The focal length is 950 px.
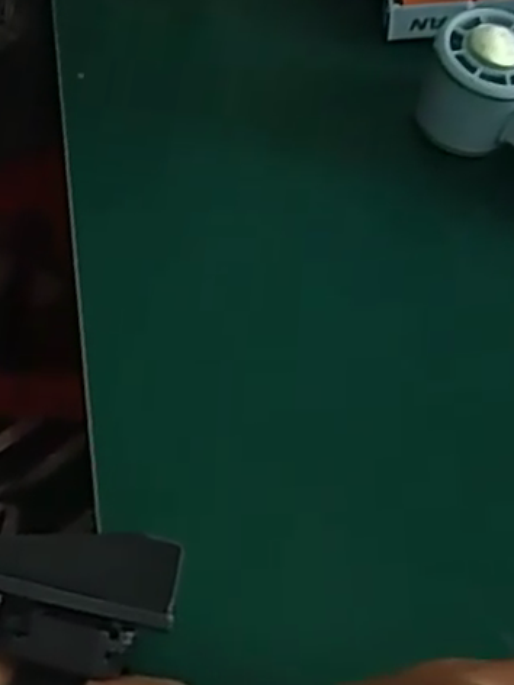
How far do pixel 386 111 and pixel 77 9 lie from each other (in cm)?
20.2

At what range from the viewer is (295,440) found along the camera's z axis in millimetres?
602

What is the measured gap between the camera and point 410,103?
1.676ft

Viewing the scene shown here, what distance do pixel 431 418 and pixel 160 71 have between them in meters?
0.265

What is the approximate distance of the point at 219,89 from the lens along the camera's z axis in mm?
540

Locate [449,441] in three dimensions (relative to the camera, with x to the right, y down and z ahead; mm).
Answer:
(116, 58, 601)

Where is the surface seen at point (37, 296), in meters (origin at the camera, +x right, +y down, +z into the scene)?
(-0.212, -0.045, 0.921)

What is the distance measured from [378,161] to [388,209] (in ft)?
0.092

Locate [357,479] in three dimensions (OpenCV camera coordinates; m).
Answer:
(0.061, 0.081, 0.609)

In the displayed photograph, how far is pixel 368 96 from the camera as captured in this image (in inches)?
20.39

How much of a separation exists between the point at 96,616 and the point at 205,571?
0.312 metres

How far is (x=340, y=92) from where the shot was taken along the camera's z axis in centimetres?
52.4

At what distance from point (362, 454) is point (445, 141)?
0.686 ft

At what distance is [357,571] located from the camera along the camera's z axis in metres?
0.626

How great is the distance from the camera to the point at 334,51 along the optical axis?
21.62 inches

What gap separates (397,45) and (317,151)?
8.1 cm

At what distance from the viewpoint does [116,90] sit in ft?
1.755

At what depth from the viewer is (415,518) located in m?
0.618
